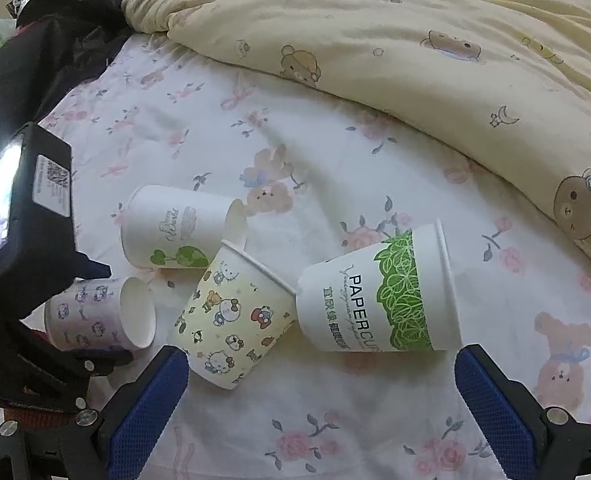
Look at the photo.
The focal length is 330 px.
- Depth estimate for the yellow cup at (233, 317), please.
- ~16.8 cm
- So which is further, the spot at pixel (299, 360) or the spot at pixel (180, 6)?
- The spot at pixel (180, 6)
- Are the camera and the cream bear-print duvet at (493, 52) separated by more than 10 cm?
- Yes
- In this picture, how far from the camera is the spot at pixel (372, 89)?
- ~25.4 cm
- Which is nearer to us in this shot, the spot at pixel (77, 231) or the spot at pixel (100, 51)?
- The spot at pixel (77, 231)
